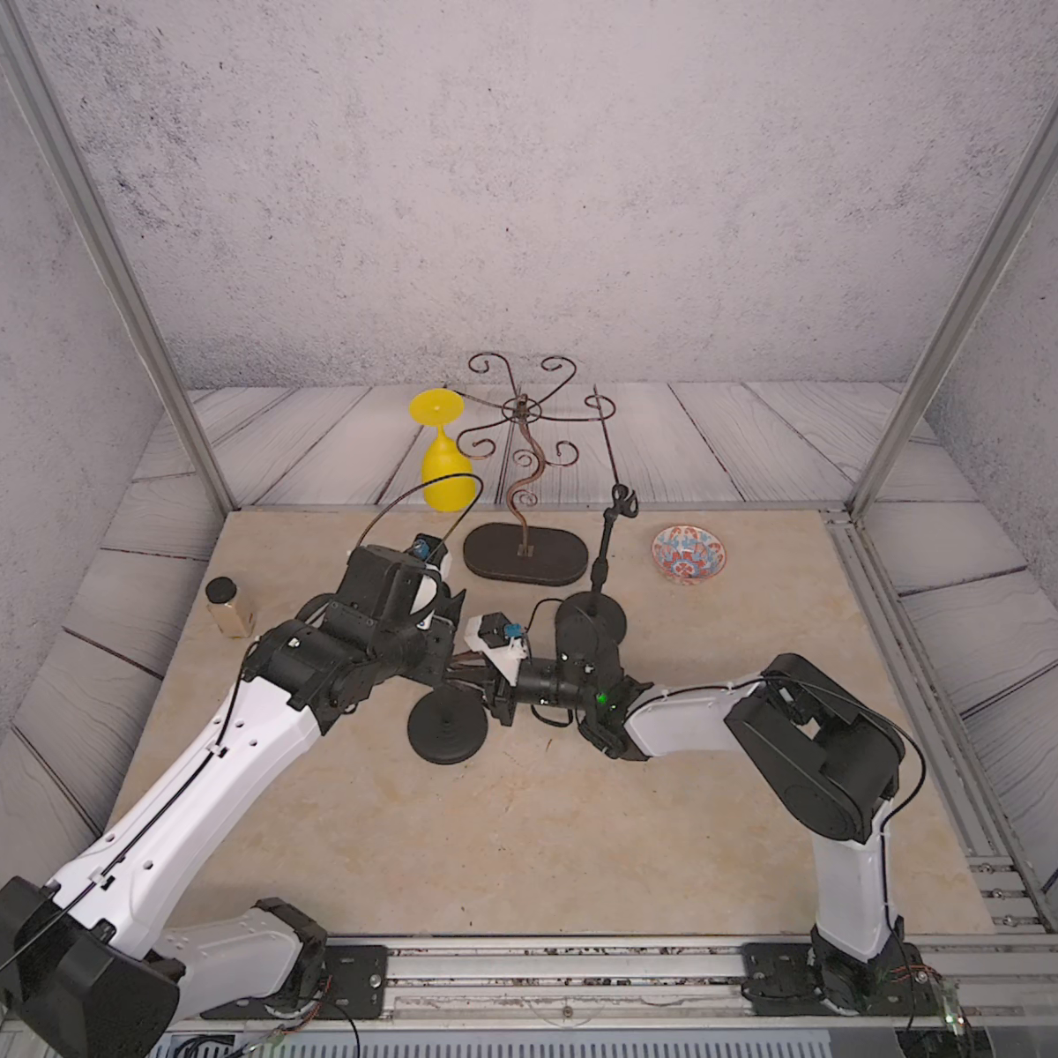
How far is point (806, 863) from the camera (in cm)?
83.1
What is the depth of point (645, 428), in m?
1.149
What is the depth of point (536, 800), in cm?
89.1
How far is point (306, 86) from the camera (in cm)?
77.4
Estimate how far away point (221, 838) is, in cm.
41.9
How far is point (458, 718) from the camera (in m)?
0.951
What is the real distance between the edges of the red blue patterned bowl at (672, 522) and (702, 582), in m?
0.115
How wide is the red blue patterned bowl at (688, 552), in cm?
11.4
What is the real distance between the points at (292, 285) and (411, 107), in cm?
29.1
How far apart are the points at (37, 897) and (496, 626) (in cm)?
44.7
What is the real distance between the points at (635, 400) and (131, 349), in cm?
77.7
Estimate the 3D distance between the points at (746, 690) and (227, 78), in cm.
87.3
